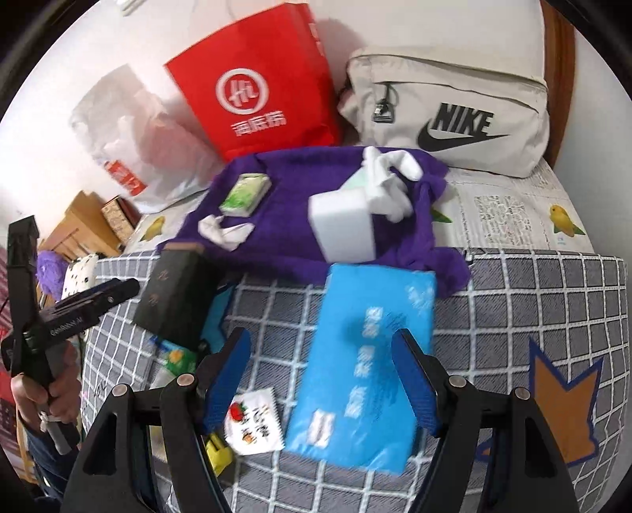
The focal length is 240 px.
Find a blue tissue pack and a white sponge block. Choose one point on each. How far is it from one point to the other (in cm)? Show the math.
Blue tissue pack: at (352, 415), depth: about 13.7 cm
White sponge block: at (341, 221), depth: about 20.0 cm
Difference in the image plane: about 13.5 cm
Depth difference = 20.0 - 13.7 = 6.3 cm
Straight-line distance = sqrt(difference in the image plane^2 + depth difference^2) = sqrt(13.5^2 + 6.3^2) = 14.9 cm
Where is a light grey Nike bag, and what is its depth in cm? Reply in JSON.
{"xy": [464, 107], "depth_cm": 23.0}
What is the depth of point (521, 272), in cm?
19.3
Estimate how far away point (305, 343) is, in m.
0.233
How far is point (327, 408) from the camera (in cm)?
14.4
